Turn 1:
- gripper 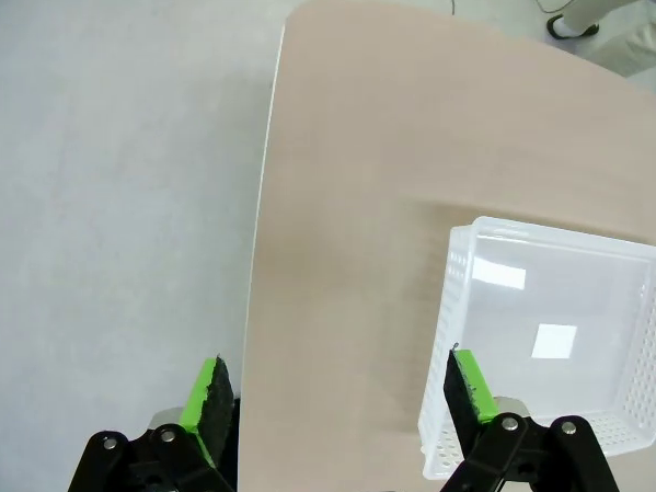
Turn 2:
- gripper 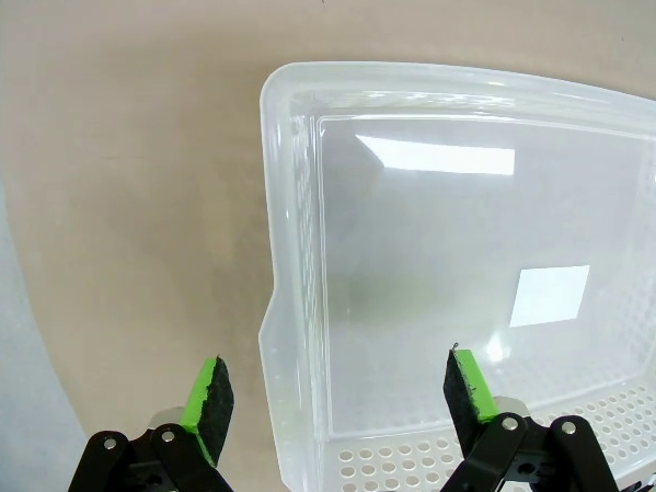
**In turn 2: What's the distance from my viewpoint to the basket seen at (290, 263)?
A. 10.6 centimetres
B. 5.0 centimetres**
A.

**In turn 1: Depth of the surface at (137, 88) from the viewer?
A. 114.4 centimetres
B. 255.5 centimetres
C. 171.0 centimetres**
A.

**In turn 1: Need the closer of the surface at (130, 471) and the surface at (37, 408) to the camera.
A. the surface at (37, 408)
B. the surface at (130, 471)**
B.

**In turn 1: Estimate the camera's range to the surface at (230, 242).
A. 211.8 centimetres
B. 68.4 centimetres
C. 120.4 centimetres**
C.

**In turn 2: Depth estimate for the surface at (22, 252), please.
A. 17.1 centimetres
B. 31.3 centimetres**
A.

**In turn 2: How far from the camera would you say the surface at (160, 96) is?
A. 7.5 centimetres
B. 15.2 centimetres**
B.

